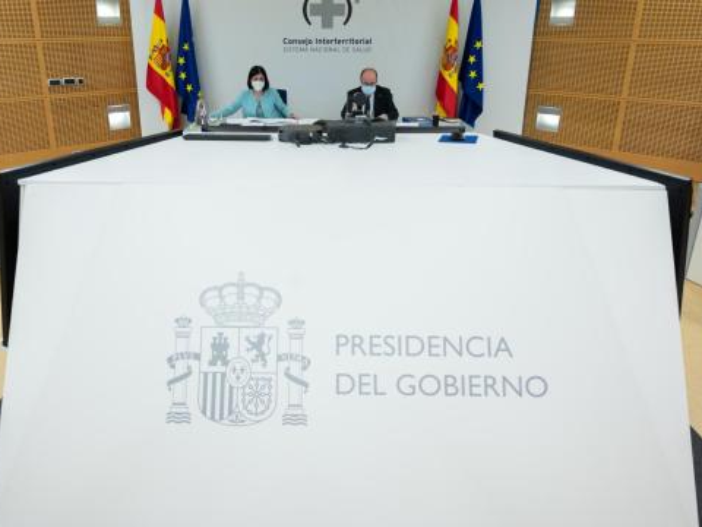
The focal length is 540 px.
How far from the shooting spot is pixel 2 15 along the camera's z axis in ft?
16.9

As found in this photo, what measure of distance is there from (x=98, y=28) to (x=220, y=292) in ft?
19.5

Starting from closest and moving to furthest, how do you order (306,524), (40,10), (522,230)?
(306,524), (522,230), (40,10)

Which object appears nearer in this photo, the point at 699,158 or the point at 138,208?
the point at 138,208

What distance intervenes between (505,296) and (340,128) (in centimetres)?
82

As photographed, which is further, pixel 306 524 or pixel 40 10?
pixel 40 10

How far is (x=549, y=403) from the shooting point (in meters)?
0.99

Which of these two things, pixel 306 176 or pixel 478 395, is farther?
pixel 306 176

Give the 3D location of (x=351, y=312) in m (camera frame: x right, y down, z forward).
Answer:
(0.00, 0.09, 1.01)

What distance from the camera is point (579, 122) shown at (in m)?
6.11

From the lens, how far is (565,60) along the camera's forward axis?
5996 millimetres

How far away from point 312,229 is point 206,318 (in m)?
0.27

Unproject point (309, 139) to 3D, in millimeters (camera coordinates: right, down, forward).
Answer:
(-130, -379, 1635)

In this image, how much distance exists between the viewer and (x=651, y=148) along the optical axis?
5.85 m

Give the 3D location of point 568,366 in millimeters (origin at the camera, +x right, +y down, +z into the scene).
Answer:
(391, 187, 1010)

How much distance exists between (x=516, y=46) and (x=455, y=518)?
5882 millimetres

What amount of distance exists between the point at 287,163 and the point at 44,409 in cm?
77

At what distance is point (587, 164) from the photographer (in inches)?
52.6

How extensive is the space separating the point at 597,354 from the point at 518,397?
6.6 inches

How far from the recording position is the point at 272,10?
562 centimetres

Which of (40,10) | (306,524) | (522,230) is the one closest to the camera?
(306,524)

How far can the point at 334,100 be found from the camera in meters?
5.94

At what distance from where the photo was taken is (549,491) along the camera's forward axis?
94 centimetres
